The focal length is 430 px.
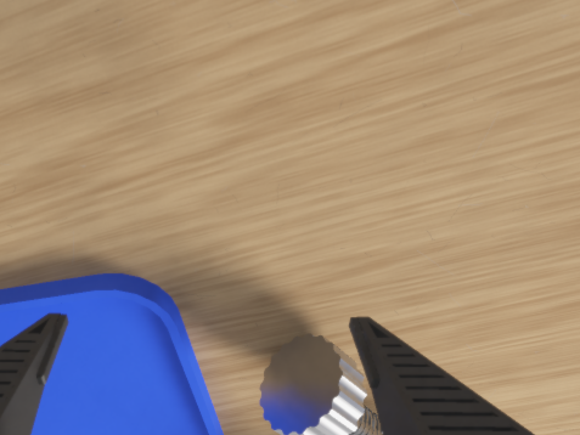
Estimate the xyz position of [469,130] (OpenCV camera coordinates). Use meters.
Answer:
(0.065, -0.033, 0.174)

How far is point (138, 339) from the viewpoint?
213mm

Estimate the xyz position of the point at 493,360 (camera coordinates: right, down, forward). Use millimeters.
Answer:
(104, 75, 257)

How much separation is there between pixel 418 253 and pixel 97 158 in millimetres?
144

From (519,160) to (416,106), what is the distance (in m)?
0.050

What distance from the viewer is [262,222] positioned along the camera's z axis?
185 millimetres

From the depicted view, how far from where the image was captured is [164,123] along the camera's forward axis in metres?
0.153

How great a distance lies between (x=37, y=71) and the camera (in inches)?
5.27

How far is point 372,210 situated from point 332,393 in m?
0.080

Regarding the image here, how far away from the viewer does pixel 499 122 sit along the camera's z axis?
6.82 inches

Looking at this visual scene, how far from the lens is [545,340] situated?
0.826 ft

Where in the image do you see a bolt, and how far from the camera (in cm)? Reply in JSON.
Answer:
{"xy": [320, 399], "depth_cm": 19.7}

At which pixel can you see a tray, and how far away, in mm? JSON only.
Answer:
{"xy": [93, 387], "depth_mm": 231}

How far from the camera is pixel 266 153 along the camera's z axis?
0.545ft

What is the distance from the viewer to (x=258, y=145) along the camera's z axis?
164 mm
